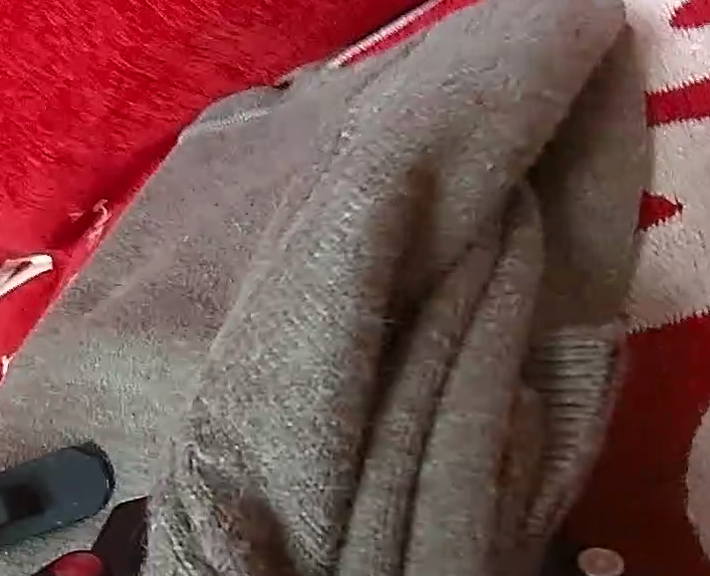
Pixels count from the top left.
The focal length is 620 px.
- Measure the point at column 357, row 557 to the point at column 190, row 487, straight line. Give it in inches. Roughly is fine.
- 1 inch.
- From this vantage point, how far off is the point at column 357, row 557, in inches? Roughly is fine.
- 3 inches.
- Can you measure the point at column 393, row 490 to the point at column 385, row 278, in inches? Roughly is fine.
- 1 inch.
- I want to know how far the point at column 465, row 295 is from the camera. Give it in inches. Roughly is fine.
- 3 inches.
